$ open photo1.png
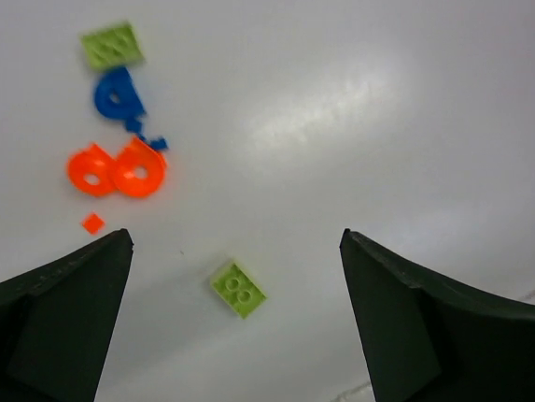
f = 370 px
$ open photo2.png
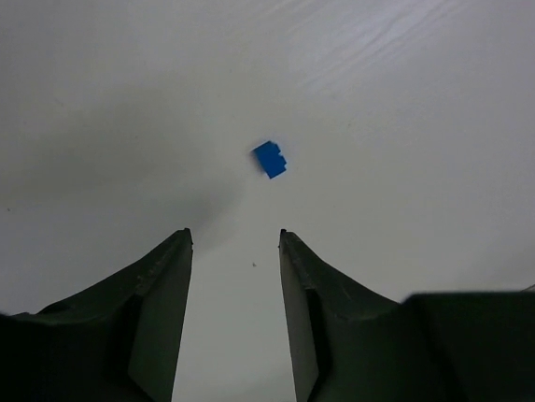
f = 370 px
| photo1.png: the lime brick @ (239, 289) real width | 31 millimetres. |
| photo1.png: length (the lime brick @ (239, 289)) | 50 millimetres. |
